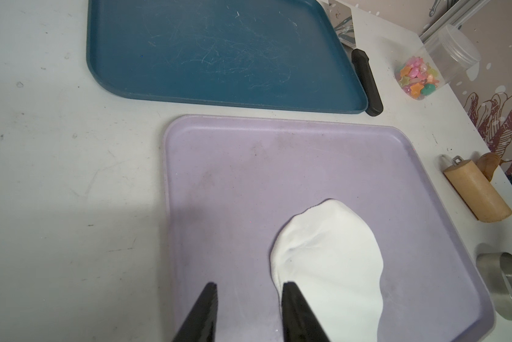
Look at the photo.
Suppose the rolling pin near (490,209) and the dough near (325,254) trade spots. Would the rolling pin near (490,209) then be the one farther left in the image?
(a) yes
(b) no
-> a
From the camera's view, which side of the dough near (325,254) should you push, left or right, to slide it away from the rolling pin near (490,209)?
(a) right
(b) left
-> a
